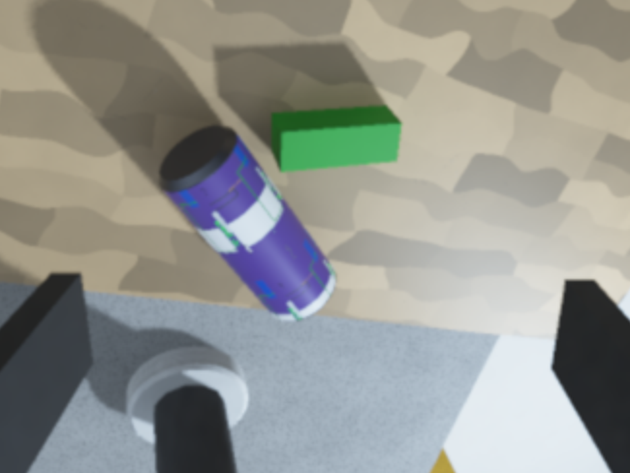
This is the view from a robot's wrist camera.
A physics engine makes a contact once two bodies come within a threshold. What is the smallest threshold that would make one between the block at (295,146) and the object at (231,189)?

~0.8 cm

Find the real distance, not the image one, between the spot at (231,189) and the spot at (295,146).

~4.9 cm

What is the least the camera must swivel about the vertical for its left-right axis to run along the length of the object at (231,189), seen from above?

~62°

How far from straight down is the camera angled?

~38°

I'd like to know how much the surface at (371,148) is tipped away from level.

~0°

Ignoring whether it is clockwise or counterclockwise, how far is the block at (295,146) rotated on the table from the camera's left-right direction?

~2°

